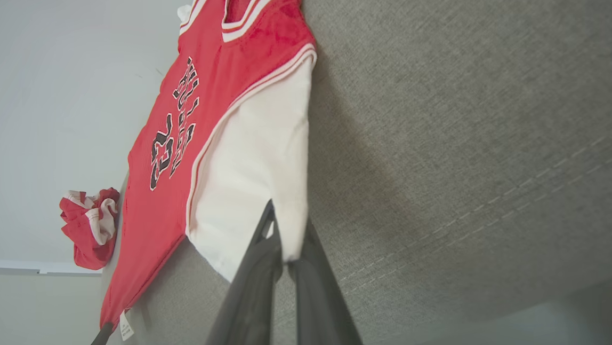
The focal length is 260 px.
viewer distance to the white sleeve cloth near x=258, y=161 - 0.151 m
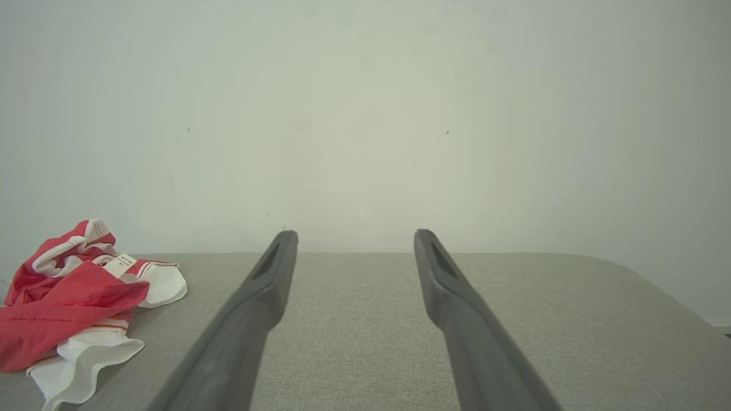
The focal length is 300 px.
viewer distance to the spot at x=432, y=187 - 0.628 m
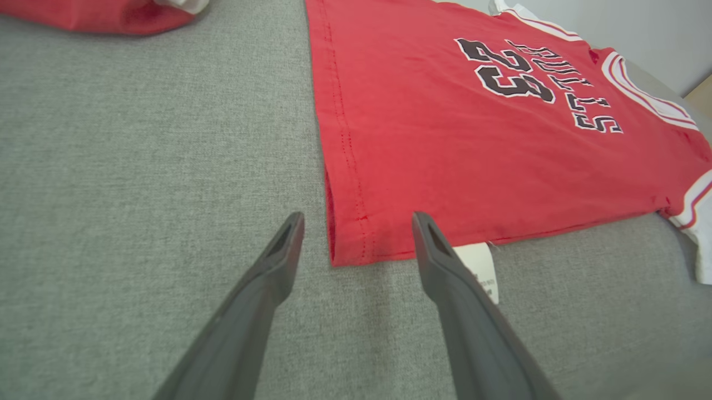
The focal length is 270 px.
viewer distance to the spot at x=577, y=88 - 0.262 m
